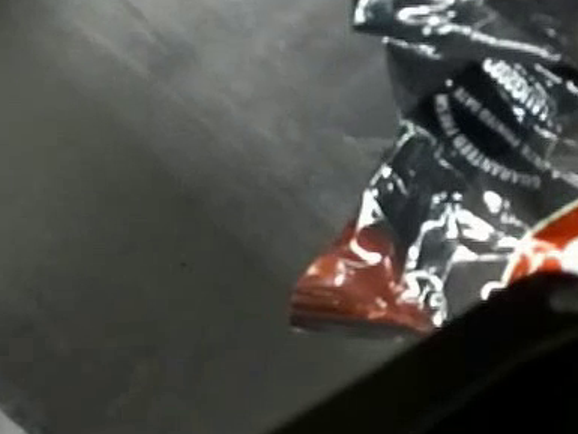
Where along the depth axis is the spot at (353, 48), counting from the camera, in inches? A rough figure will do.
approximately 14 inches
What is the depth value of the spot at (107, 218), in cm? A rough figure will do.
approximately 38 centimetres
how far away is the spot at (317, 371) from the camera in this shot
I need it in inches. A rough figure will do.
approximately 16 inches
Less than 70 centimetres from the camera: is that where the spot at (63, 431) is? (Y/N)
Y
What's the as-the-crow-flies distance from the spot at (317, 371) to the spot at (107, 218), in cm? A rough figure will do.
approximately 9 centimetres
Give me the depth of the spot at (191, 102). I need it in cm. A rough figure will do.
approximately 39 centimetres
